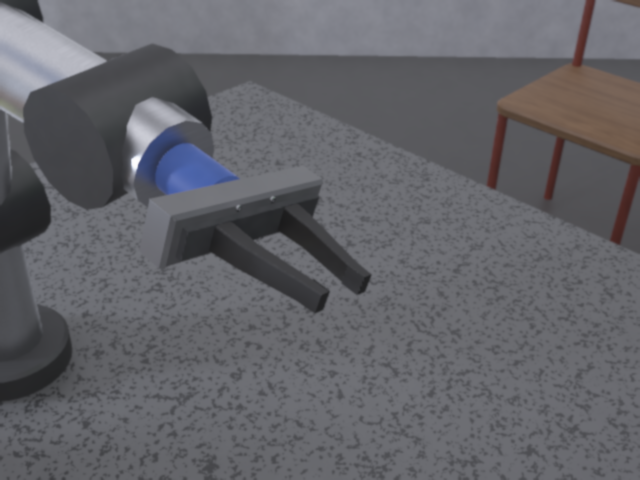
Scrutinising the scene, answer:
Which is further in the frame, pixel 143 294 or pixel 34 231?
pixel 143 294

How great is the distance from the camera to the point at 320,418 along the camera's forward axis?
840 mm

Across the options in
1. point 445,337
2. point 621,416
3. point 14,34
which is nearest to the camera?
point 14,34

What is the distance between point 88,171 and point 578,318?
63.9 centimetres

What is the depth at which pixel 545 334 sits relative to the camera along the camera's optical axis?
3.139ft

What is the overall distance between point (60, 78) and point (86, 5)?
307.4 centimetres

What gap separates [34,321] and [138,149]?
14.32 inches

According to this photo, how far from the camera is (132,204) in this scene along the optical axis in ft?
3.85

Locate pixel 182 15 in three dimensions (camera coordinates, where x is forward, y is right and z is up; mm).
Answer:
(3472, -595, 972)

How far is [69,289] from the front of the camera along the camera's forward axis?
100.7cm

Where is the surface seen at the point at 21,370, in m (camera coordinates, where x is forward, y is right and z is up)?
(0.839, -0.312, -0.137)

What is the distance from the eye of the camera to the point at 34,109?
604mm

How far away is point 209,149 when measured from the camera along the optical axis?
0.63m

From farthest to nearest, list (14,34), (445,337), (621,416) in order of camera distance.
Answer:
(445,337)
(621,416)
(14,34)

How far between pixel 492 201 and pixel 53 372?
2.203ft

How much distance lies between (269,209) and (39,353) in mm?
421

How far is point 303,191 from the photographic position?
59.8cm

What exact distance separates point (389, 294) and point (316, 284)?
513 mm

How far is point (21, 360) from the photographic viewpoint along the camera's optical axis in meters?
0.85

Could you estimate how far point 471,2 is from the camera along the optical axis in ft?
11.37

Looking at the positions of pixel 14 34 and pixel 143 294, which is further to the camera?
pixel 143 294

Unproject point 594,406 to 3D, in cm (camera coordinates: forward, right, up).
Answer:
(86.3, 29.5, -17.9)
